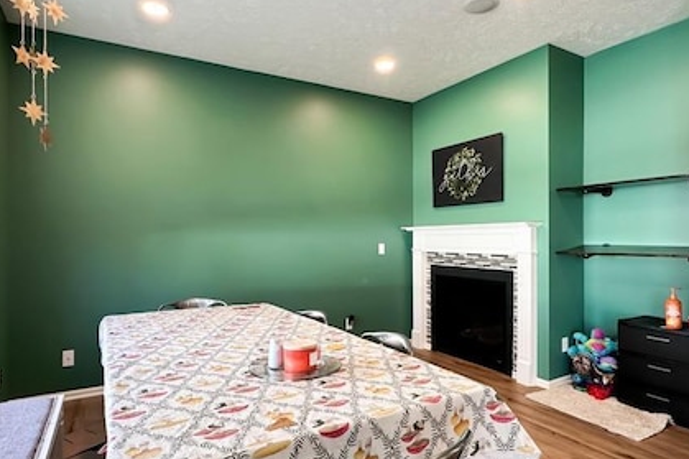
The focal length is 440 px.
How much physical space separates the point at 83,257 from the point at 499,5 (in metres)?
3.45

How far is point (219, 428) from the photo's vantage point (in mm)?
980

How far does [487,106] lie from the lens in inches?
162

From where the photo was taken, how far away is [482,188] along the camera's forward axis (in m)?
4.10

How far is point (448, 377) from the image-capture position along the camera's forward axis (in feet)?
4.35

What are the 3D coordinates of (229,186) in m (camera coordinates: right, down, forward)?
(-1.01, -0.36, 3.98)

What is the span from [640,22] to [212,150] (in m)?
3.36

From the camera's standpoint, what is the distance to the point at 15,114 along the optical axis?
3.24 m

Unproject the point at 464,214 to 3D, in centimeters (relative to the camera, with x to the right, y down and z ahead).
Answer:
(118, -13, 436)

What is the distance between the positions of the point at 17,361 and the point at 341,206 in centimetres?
294

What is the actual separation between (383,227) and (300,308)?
1283mm

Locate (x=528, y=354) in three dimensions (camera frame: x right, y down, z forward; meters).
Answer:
(1.52, 1.04, 3.54)

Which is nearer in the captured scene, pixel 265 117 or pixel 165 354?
pixel 165 354

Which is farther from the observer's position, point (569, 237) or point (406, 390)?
point (569, 237)

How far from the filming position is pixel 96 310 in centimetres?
341

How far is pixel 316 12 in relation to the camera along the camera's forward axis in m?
3.13

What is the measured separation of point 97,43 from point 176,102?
66 cm

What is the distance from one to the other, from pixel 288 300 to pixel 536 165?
247 centimetres

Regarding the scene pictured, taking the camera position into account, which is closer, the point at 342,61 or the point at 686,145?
the point at 686,145

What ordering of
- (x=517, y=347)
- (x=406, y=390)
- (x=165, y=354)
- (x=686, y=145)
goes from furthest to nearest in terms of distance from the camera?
1. (x=517, y=347)
2. (x=686, y=145)
3. (x=165, y=354)
4. (x=406, y=390)

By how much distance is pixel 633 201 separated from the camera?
3.38m

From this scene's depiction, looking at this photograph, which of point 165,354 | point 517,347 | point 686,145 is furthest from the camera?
point 517,347

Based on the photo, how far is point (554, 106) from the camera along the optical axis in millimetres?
3578
